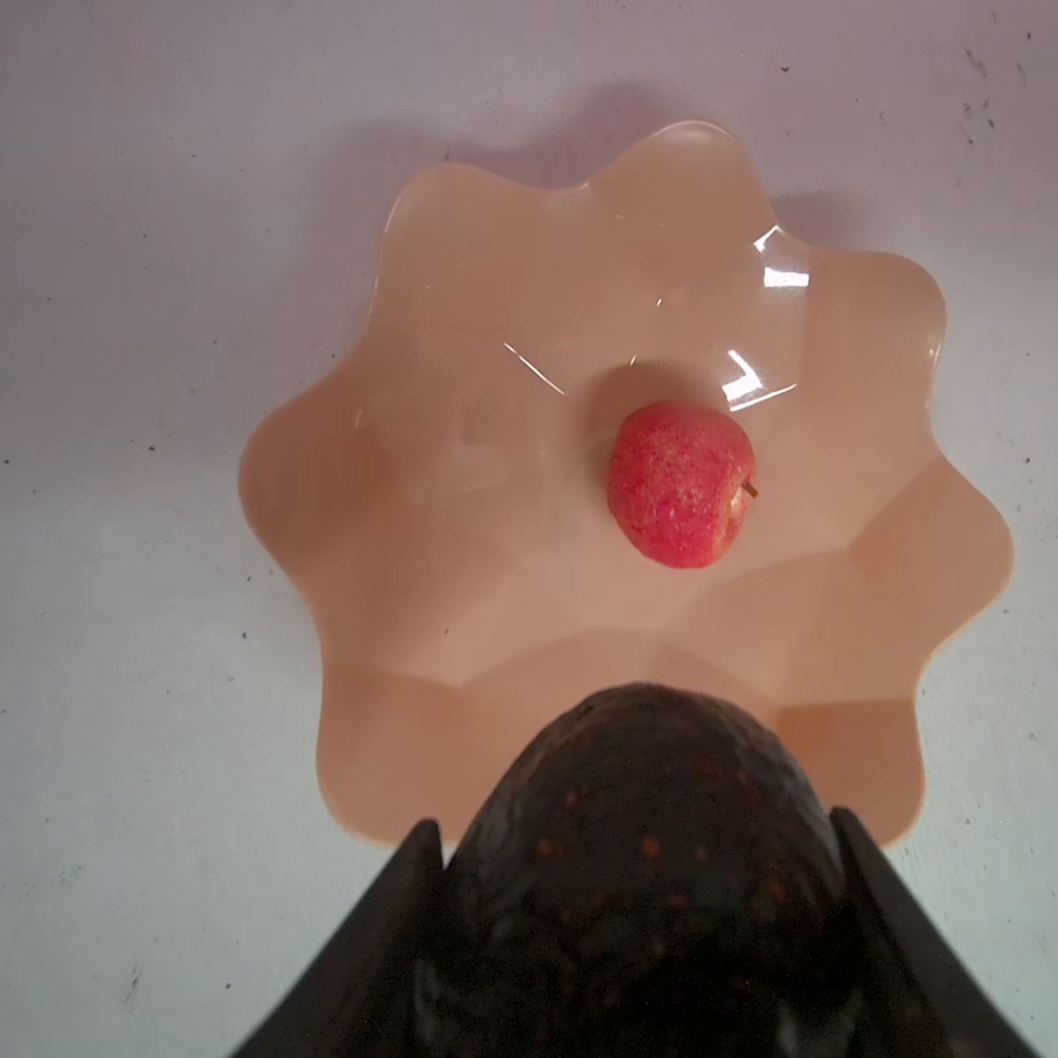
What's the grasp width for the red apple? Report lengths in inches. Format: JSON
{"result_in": 2.2}
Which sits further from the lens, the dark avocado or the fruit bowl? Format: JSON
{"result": "fruit bowl"}
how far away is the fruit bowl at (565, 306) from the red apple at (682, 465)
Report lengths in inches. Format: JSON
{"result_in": 3.0}
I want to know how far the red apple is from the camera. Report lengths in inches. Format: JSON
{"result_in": 8.4}
